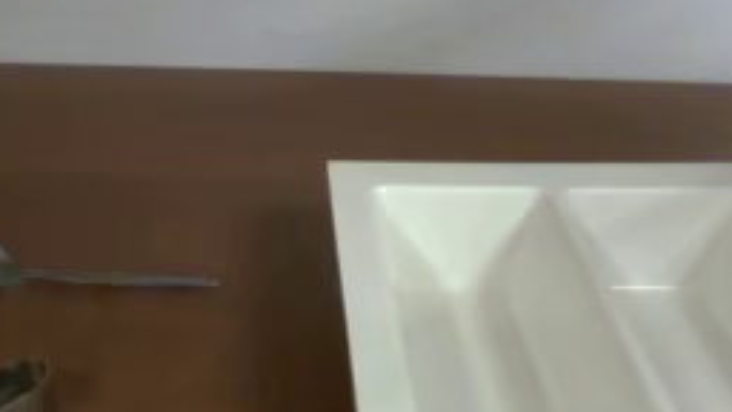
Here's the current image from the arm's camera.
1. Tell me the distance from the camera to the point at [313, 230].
0.46 m
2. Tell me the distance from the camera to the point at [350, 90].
0.60 m
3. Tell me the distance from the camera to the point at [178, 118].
0.56 m
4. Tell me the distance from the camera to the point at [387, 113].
0.57 m
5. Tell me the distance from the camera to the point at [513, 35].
0.61 m
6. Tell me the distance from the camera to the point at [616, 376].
0.34 m
